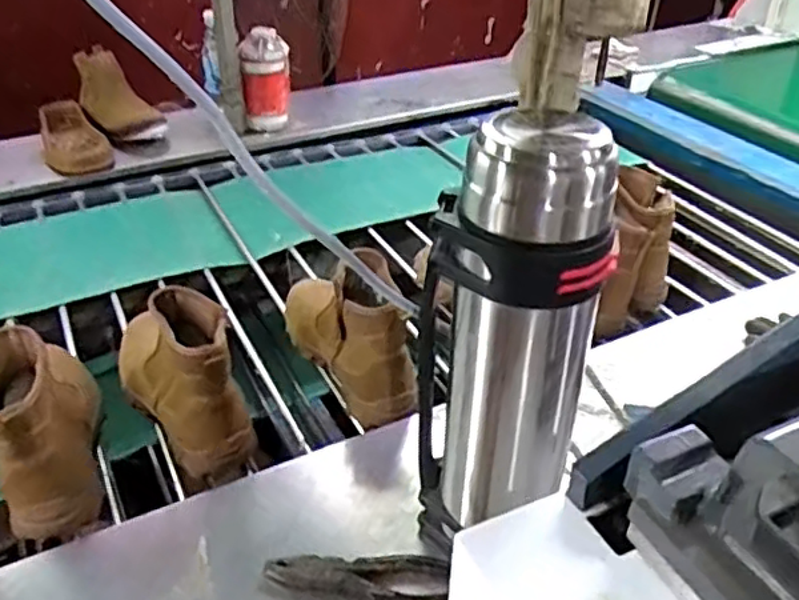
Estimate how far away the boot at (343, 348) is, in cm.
90.5
